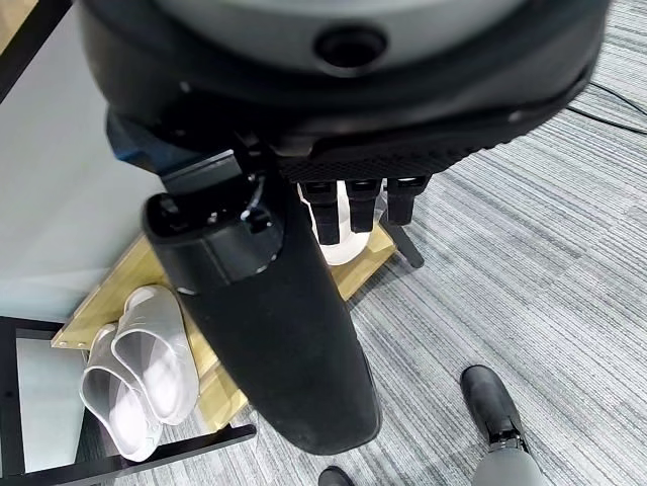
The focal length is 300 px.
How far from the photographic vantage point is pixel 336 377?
0.240 feet

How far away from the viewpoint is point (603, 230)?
0.552m

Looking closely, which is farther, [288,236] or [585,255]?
[585,255]

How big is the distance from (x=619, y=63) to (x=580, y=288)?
46.6cm

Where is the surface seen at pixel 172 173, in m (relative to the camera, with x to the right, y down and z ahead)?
(-0.028, -0.014, 0.057)

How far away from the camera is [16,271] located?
46.8 cm

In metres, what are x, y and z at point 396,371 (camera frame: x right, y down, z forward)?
(0.151, 0.246, 0.623)

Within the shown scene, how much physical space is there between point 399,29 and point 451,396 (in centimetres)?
65.5

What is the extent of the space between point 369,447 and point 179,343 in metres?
0.423

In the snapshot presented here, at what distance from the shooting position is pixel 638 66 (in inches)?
23.06

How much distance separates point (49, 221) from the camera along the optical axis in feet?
1.487

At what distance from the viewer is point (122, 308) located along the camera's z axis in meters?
0.568

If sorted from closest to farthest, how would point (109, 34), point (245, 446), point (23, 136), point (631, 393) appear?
point (109, 34) < point (23, 136) < point (631, 393) < point (245, 446)

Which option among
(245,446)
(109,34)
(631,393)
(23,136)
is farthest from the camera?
(245,446)

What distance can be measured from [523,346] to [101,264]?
0.768 m

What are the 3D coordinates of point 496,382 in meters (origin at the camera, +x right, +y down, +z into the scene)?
(0.312, 0.237, 0.548)

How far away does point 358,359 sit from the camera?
0.079 metres

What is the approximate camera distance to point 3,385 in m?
0.416

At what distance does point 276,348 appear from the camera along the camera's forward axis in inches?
2.54

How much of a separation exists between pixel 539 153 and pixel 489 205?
141 millimetres

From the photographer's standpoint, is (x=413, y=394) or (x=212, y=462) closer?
(x=413, y=394)

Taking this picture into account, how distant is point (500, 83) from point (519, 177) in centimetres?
70.9

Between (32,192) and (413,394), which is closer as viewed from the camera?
(32,192)
